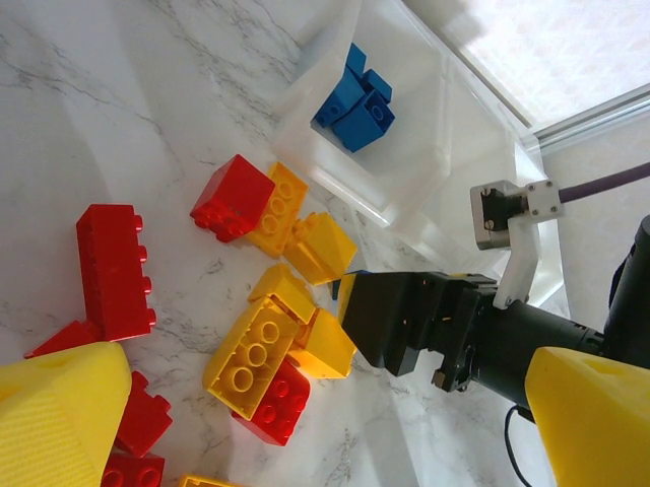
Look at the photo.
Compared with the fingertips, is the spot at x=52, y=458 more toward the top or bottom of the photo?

Bottom.

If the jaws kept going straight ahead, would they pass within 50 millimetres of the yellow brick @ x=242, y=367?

No.

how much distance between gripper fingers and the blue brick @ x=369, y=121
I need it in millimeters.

272 millimetres.

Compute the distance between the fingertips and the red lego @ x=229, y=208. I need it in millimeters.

154 millimetres.

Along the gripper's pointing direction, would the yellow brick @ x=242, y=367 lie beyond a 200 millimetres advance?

No.

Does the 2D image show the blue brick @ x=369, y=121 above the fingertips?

Yes.

